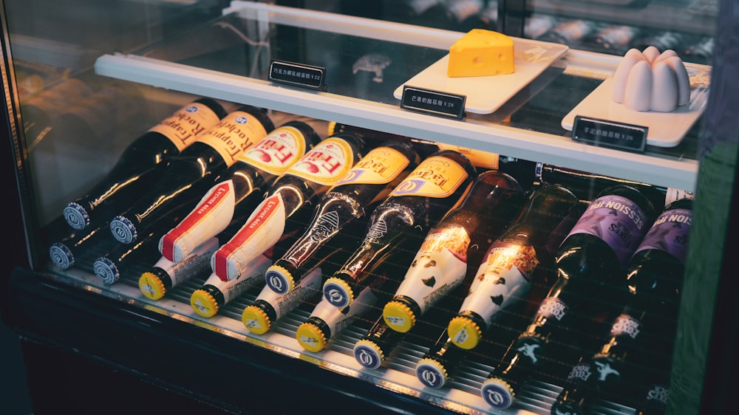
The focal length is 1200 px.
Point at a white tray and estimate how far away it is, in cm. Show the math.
Position in the image: (491, 85)
Edges: (397, 98), (567, 49)
Apparent size = √((567 − 397)² + (98 − 49)²) = 177 px
Actual size ≈ 16.1 cm
Depth = focal length × actual size ÷ apparent size = 1200 × 16.1 ÷ 177 = 109.2 cm
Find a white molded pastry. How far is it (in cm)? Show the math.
Position in the image: (651, 80)
Edges: (613, 79), (689, 83)
Apparent size = √((689 − 613)² + (83 − 79)²) = 76 px
Actual size ≈ 6.4 cm
Depth = focal length × actual size ÷ apparent size = 1200 × 6.4 ÷ 76 = 101.1 cm
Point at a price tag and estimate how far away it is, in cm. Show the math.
Position in the image: (610, 134)
Edges: (572, 127), (646, 139)
Apparent size = √((646 − 572)² + (139 − 127)²) = 75 px
Actual size ≈ 6.1 cm
Depth = focal length × actual size ÷ apparent size = 1200 × 6.1 ÷ 75 = 97.6 cm
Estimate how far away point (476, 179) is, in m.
1.211
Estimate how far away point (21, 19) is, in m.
1.229
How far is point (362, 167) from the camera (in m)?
1.217
